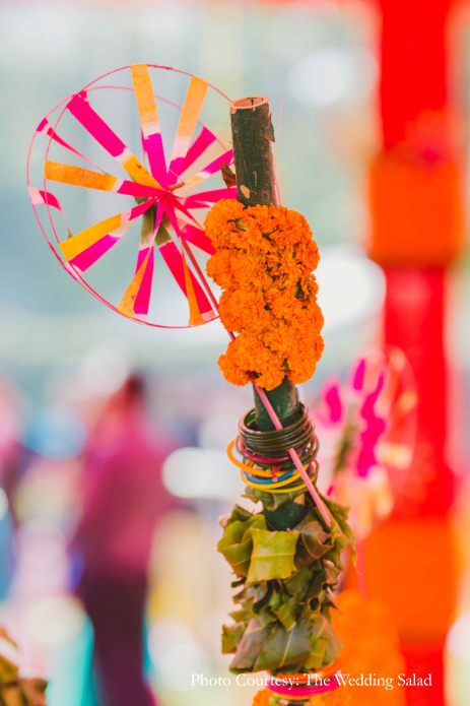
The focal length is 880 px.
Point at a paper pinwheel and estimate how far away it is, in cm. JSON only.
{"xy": [146, 190], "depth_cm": 85.6}
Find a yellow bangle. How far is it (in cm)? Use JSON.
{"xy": [270, 488], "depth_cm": 85.4}
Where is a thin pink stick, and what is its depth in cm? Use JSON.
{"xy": [292, 454], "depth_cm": 83.5}
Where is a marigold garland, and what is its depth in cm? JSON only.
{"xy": [266, 293], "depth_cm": 81.0}
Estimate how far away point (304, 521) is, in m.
0.864
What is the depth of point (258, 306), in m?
0.806
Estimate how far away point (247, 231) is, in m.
0.798
